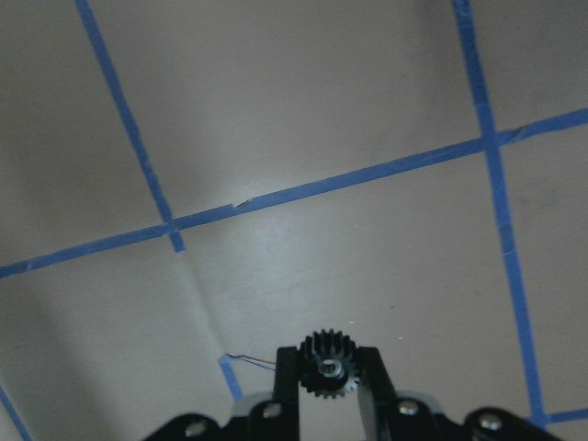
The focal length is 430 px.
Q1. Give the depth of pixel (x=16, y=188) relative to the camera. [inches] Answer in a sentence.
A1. From the viewpoint of this photo, pixel (x=16, y=188) is 13.7 inches away.

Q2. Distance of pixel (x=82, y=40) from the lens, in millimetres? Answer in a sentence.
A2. Pixel (x=82, y=40) appears at a camera distance of 305 millimetres.

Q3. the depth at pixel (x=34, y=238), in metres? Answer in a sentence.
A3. The depth of pixel (x=34, y=238) is 0.361 metres.

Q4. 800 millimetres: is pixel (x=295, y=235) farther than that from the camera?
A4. no

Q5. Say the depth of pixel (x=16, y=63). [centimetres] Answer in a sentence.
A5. In this image, the depth of pixel (x=16, y=63) is roughly 31.6 centimetres.

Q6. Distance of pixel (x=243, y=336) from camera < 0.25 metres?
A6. no

